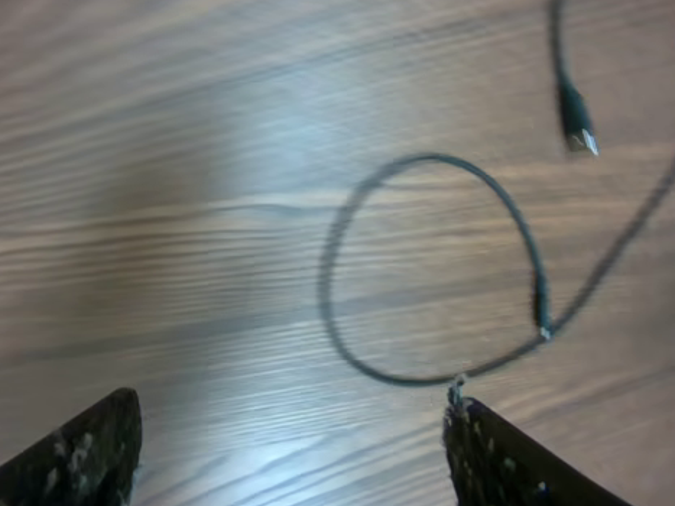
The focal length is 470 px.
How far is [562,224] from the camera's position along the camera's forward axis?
33.1 cm

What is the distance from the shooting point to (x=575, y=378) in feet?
1.16

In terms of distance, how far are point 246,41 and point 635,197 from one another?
0.925 ft

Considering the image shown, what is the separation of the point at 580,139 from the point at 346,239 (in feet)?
0.56

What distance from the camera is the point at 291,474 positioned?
315mm

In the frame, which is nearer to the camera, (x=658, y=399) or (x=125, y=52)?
(x=125, y=52)

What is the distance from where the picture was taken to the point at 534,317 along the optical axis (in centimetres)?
33.8

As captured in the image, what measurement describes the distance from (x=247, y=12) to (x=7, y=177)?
16.3cm

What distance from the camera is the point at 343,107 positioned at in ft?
0.93

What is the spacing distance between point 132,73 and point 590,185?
30.1cm

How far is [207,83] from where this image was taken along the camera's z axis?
0.26m

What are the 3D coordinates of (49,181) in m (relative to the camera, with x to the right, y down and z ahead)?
(-0.161, -0.040, 0.250)

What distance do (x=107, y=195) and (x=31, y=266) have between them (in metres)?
0.06

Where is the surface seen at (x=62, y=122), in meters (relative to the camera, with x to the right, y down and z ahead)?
(-0.152, -0.072, 0.247)

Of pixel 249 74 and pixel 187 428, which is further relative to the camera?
pixel 187 428

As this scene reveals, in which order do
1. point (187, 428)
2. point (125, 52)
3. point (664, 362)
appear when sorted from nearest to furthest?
point (125, 52) → point (187, 428) → point (664, 362)

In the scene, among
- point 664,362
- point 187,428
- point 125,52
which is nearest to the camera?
point 125,52

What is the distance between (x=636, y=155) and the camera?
13.20 inches

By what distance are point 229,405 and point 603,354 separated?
27.1 centimetres

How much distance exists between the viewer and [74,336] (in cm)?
26.7

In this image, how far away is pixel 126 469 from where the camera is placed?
8.5cm

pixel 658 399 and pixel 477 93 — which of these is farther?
pixel 658 399

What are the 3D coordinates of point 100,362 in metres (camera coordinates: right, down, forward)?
(-0.143, 0.066, 0.273)
